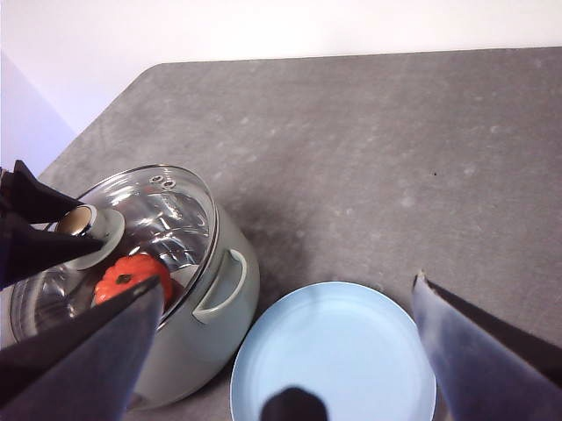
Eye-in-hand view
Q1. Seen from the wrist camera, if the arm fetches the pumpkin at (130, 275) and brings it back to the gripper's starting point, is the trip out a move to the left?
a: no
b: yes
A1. b

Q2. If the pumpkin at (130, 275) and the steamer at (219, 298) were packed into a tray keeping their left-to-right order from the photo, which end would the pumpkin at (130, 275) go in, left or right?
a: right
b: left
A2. b

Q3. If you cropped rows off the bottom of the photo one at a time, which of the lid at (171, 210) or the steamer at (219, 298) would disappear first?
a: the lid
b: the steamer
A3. b

